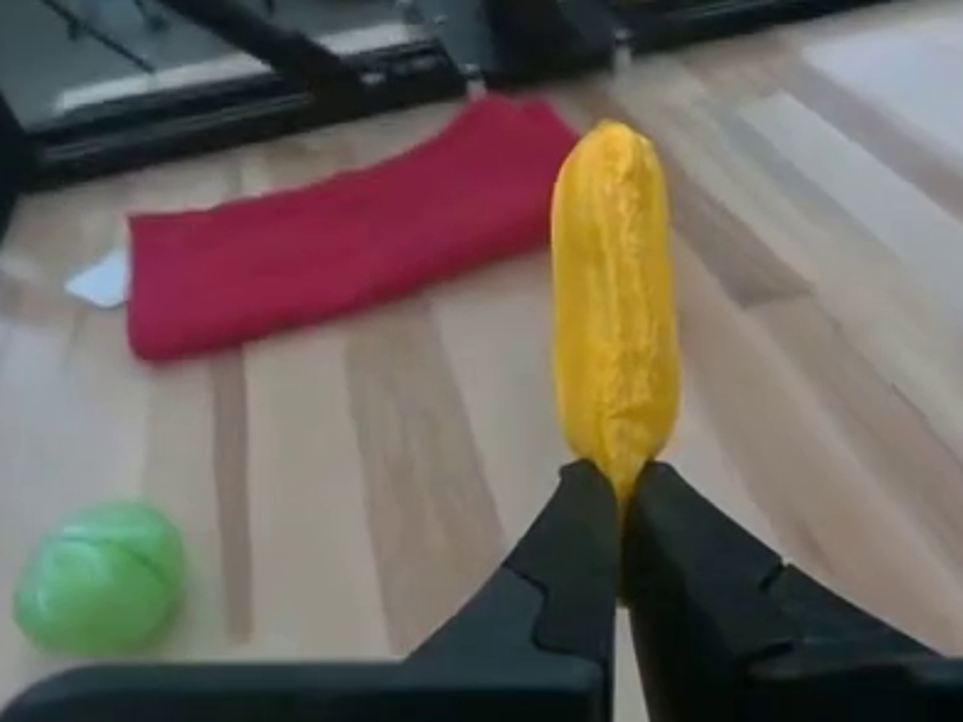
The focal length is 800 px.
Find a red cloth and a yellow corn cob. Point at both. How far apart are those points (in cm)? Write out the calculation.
Red cloth: pixel (277, 262), depth ≈ 40.3 cm
Yellow corn cob: pixel (616, 341), depth ≈ 10.2 cm
Offset in the image plane ≈ 15.0 cm
Depth offset = 40.3 - 10.2 = 30.1 cm
Straight-line distance = √(offset in the image plane² + depth offset²) = √(15.0² + 30.1²) = 33.6 cm
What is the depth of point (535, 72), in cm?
55.0
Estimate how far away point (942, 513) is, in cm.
27.1
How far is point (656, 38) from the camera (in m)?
0.579
